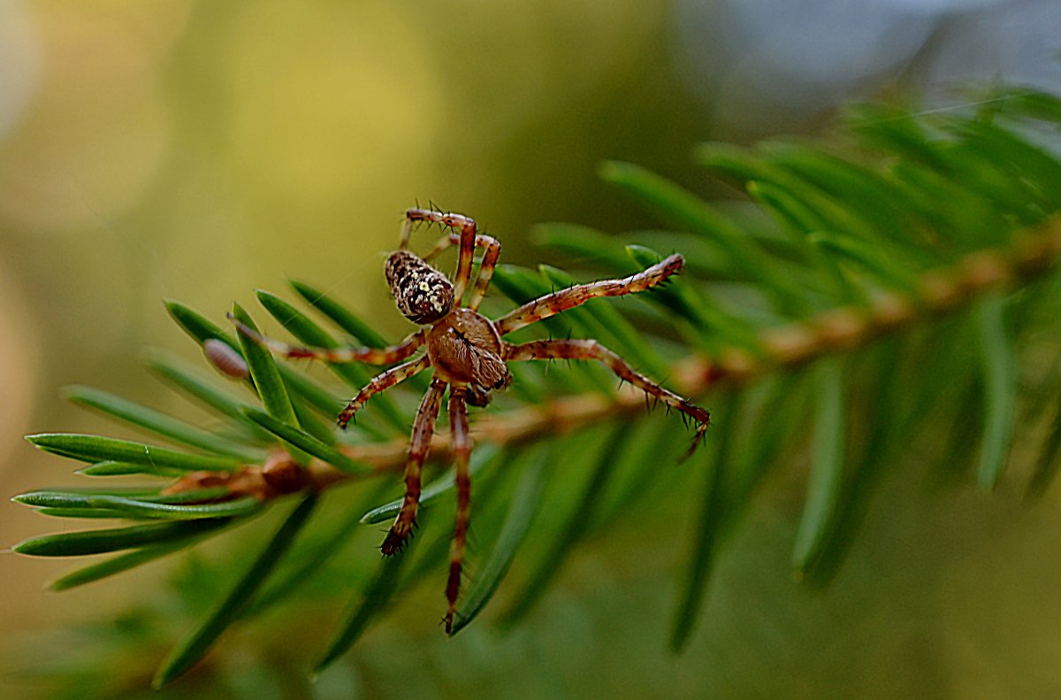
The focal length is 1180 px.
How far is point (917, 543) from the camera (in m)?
0.094
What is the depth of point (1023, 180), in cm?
6.6
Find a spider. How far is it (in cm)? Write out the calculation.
Pixel: (469, 358)
Opposite edges: (341, 425), (679, 256)
Size in pixels = √((679 − 341)² + (425 − 256)²) = 378 px
True size ≈ 2.1 cm
Depth = focal length × true size ÷ size in pixels = 1180 × 2.1 ÷ 378 = 6.6 cm
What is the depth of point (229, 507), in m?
0.053
